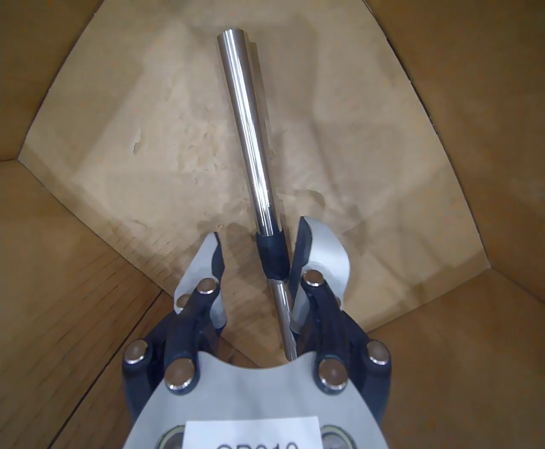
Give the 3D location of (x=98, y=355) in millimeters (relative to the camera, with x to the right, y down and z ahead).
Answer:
(-106, 83, 124)

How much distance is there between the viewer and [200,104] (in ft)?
0.429

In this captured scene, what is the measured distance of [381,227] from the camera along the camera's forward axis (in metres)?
0.161

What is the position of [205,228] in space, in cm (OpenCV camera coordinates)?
(-5.0, 0.5, 16.3)

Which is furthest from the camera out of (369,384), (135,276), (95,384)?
(135,276)

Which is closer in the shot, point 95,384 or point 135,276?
point 95,384

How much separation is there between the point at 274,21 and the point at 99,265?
20.4 cm

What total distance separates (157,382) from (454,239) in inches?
8.48

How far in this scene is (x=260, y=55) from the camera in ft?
0.393

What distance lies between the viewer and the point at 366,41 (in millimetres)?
116

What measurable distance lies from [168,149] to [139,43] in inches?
2.55

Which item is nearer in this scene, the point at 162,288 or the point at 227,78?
the point at 227,78

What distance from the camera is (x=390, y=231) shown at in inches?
6.37

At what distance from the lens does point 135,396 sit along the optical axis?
0.200 ft

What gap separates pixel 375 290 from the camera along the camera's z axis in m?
0.183

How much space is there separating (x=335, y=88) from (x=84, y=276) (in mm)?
210

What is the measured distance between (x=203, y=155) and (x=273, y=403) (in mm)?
138

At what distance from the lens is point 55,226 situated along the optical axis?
142mm

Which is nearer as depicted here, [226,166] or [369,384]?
[369,384]

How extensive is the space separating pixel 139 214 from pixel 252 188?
0.303ft

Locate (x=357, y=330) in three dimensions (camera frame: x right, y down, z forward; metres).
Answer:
(0.032, 0.039, 0.074)

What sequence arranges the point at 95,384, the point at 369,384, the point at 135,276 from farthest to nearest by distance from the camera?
the point at 135,276 → the point at 95,384 → the point at 369,384

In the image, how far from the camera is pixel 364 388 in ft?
0.203
